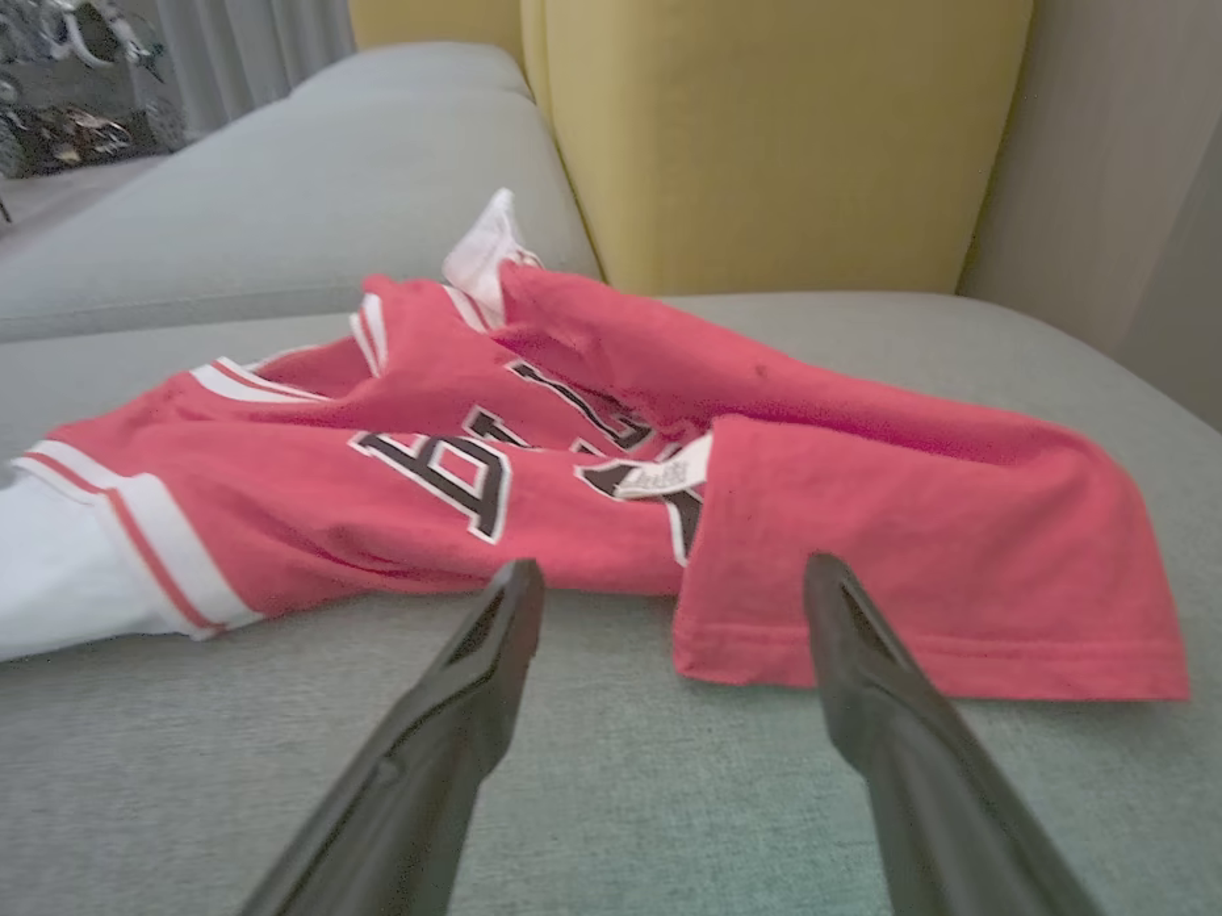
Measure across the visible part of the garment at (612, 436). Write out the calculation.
Actual span ~ 37.7 cm
Edge pixels: (140, 396), (1131, 482)
Span in the image = sqrt((1131 - 140)**2 + (482 - 396)**2) = 995 px
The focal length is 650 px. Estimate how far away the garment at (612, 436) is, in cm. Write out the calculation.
Depth = focal length * actual span / span in the image = 650 * 37.7 / 995 = 24.6 cm
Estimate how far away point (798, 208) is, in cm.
50.4
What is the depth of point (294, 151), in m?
0.773
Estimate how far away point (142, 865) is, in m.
0.144
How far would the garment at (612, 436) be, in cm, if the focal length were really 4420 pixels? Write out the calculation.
Depth = focal length * actual span / span in the image = 4420 * 37.7 / 995 = 167.5 cm
